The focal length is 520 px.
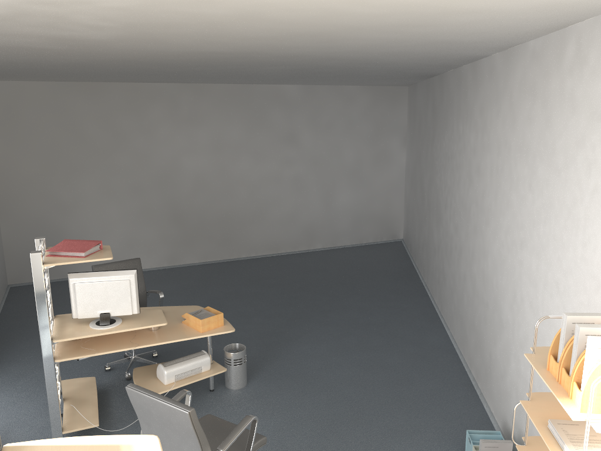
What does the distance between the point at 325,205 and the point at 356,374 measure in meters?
4.89

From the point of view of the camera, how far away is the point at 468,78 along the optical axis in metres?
5.28

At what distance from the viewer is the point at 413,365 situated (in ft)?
17.4

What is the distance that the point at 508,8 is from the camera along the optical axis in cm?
245

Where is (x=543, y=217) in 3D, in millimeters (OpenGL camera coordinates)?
(1558, 51, -3333)

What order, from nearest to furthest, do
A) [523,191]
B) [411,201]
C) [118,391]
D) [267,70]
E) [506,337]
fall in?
[523,191], [506,337], [118,391], [267,70], [411,201]

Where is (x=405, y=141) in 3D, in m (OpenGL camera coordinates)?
(2.02, 1.61, -10.05)

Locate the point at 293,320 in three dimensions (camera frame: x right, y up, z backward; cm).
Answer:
(-9, -118, -645)

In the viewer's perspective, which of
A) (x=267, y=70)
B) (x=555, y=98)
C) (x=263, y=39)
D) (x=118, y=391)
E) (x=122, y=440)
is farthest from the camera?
(x=267, y=70)

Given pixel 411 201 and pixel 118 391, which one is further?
pixel 411 201

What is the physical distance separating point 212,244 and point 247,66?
13.7 ft

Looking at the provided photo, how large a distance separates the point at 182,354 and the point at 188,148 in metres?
3.94

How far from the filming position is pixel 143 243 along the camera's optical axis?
8.48 m

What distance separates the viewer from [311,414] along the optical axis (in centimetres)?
445

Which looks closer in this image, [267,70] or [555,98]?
[555,98]

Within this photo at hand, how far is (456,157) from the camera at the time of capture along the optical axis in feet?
19.0

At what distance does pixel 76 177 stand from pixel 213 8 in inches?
247

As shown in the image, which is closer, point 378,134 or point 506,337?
point 506,337

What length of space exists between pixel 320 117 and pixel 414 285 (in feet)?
11.4

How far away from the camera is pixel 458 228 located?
567cm

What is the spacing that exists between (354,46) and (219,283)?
4.88 metres

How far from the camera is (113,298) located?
4118 mm

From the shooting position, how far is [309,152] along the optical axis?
30.5ft
